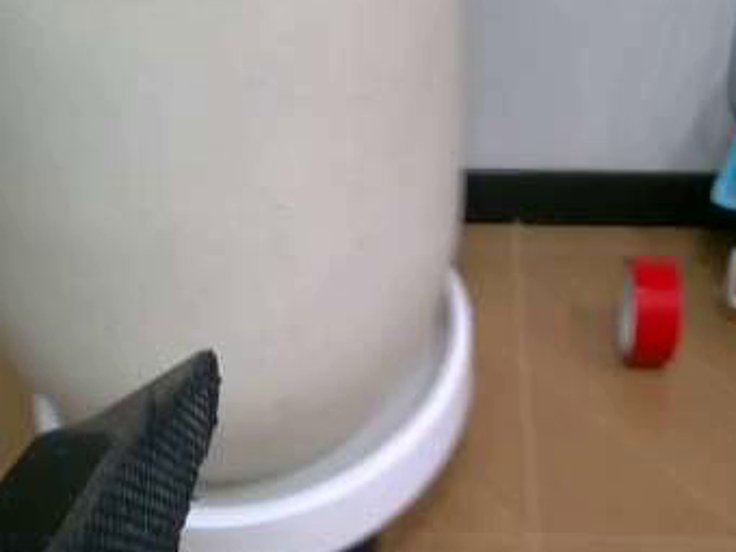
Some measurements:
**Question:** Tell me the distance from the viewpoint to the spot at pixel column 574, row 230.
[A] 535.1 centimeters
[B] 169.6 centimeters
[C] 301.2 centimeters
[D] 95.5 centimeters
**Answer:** D

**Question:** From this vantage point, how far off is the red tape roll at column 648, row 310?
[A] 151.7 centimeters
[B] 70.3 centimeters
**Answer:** B

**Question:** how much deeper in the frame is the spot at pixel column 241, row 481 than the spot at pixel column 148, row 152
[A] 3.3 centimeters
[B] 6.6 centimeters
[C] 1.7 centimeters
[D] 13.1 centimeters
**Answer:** D

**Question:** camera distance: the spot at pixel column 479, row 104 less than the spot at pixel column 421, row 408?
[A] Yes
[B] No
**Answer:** B

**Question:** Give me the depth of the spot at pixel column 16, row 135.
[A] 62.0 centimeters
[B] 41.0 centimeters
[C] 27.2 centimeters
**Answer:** B

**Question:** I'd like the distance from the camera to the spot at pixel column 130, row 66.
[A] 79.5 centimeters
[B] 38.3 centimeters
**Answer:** B

